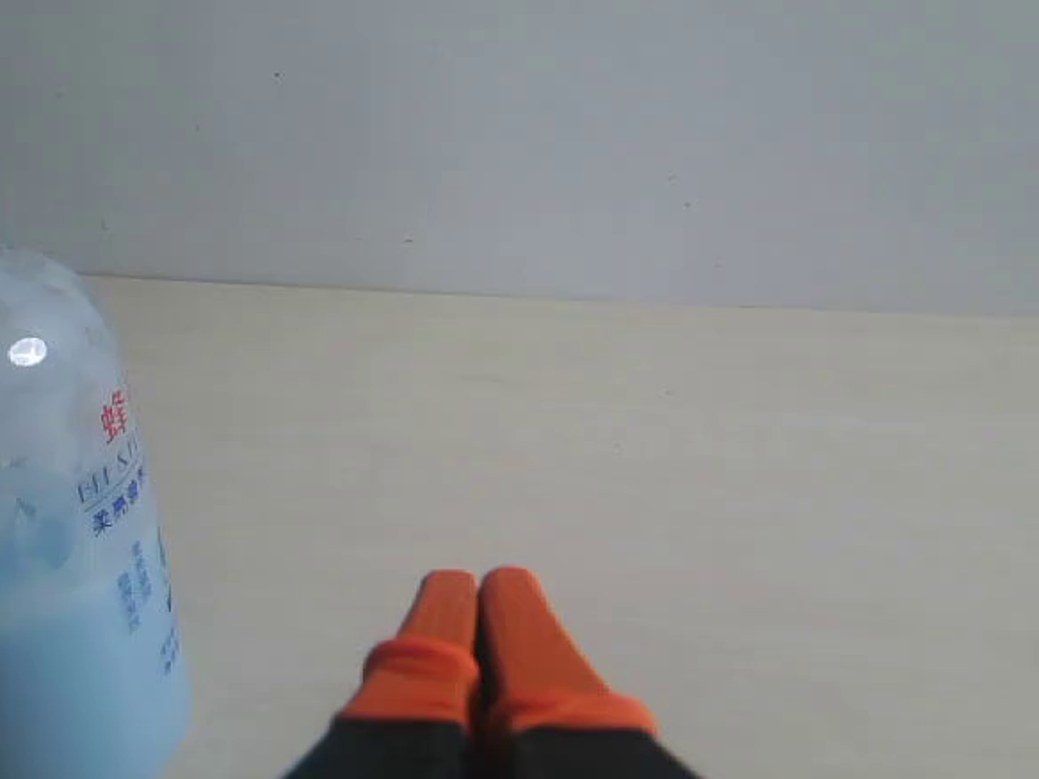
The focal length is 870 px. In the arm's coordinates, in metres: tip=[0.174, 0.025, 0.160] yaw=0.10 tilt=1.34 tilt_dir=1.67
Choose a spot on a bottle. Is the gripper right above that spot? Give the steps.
Bottle: pixel (45, 674)
Where the gripper would land: below the picture
Offset right in the picture ≈ -0.128 m
Offset up in the picture ≈ 0.097 m
Picture right, in the arm's axes = (cos(yaw), sin(yaw)) = (cos(0.10), sin(0.10)) = (0.995, 0.100)
Picture up, in the arm's axes = (-sin(yaw), cos(yaw)) = (-0.100, 0.995)
Move = offset right · picture right + offset up · picture up = -0.128 · (0.995, 0.100) + 0.097 · (-0.100, 0.995) = (-0.137, 0.084) m
Goal = tip + move = (0.174, 0.025) + (-0.137, 0.084) = (0.037, 0.109) m
Length of the move = √((-0.137)² + 0.084²) = 0.161 m
Lined up (within 0.02 m)? 0.161 ≥ 0.02, so no
